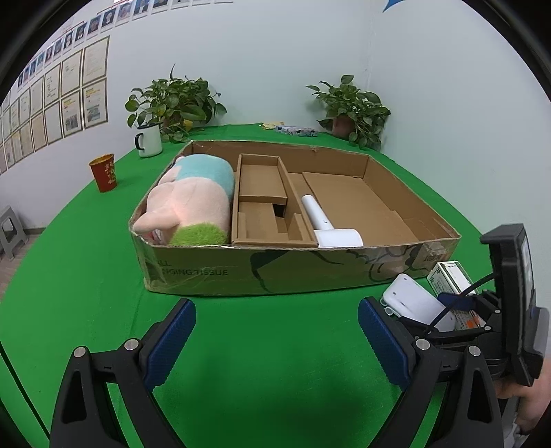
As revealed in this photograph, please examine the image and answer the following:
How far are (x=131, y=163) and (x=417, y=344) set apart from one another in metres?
0.888

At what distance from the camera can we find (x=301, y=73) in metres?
1.057

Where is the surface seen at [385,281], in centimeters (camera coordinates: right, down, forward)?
(16.1, 6.1, 27.7)

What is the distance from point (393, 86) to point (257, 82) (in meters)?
0.835

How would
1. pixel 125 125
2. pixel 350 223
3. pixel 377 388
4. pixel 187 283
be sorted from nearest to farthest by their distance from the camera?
pixel 377 388, pixel 187 283, pixel 350 223, pixel 125 125

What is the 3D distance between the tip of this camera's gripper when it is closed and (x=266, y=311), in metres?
0.119

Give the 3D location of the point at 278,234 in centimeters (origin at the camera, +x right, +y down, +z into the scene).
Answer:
(0.4, -0.7, 27.6)

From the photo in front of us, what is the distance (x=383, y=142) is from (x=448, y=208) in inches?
25.92

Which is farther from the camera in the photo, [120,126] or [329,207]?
[120,126]

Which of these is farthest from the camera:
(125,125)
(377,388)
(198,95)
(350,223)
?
(125,125)

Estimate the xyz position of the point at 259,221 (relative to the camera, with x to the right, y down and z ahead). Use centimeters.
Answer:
(-2.2, -2.4, 29.0)

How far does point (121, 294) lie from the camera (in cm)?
22.1

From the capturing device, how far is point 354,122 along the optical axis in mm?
1028

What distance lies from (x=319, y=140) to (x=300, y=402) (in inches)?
44.60

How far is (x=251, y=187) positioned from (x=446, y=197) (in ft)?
2.697

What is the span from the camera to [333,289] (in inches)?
10.61

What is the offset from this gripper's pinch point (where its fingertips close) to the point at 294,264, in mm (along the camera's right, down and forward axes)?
(20, -8, 92)

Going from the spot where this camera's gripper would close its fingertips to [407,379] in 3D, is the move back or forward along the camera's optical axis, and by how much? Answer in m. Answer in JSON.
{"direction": "back", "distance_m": 0.077}

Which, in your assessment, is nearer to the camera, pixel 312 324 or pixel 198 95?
pixel 312 324

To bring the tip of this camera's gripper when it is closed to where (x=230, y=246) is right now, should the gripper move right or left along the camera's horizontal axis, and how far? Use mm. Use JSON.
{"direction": "left", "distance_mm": 43}

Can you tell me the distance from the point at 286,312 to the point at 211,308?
88mm

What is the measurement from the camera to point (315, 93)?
1.149 metres

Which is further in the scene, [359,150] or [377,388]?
[359,150]

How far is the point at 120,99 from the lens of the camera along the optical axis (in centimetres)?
93.3

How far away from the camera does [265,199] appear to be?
1.118 feet

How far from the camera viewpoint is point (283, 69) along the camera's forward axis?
3.390ft

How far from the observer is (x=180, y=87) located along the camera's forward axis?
0.864 metres
